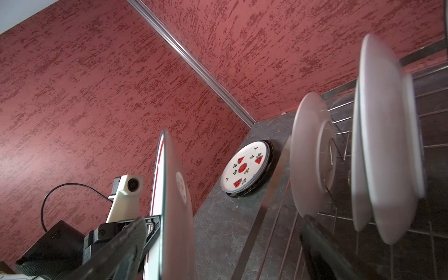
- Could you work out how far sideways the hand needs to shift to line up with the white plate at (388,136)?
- About 11.6 centimeters right.
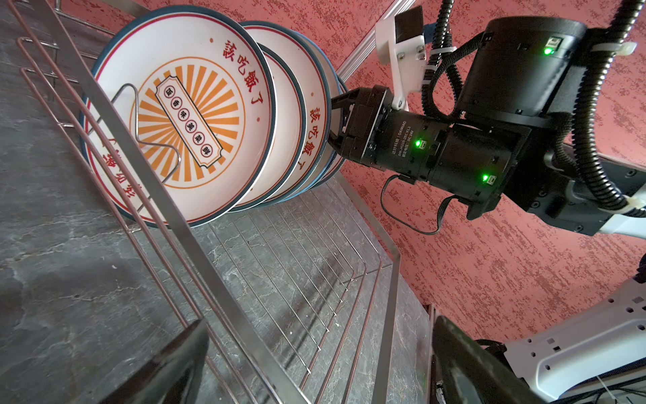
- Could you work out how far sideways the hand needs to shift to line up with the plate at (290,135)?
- About 2.9 centimeters left.
